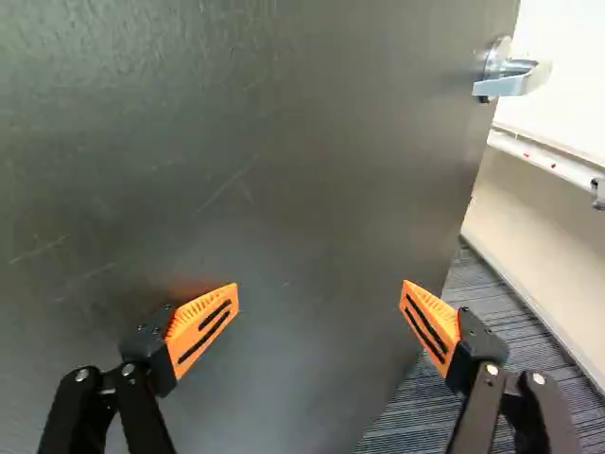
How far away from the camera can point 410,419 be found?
31.00 inches

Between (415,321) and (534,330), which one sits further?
(534,330)

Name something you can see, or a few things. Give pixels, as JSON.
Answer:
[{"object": "silvery metal lever handle", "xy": [506, 80]}]

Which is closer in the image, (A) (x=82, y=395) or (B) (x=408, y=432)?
(A) (x=82, y=395)

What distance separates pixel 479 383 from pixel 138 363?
5.92 inches

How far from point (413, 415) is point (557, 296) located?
2.478ft

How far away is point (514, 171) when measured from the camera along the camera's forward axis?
1063mm

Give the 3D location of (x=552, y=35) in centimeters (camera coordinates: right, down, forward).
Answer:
(77.0, -63.8, 67.0)

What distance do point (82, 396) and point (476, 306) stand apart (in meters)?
1.352

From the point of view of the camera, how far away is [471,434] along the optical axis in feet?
0.254

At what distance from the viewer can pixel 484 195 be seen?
4.190ft

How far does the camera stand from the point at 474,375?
0.332 feet

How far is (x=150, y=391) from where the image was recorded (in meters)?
0.094

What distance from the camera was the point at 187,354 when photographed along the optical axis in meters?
0.127

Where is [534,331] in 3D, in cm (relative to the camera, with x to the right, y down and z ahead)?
(96.0, 40.9, 94.0)

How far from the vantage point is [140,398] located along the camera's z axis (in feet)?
0.292

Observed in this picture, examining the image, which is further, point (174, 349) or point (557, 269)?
point (557, 269)

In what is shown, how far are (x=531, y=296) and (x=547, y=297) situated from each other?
0.071m
